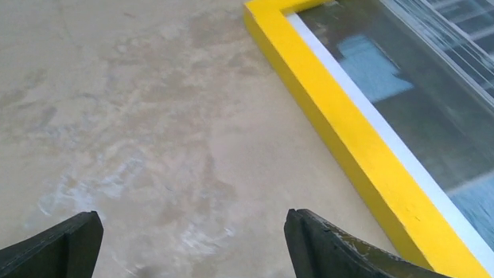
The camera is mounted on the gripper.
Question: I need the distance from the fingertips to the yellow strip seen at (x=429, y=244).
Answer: Roughly 108 mm

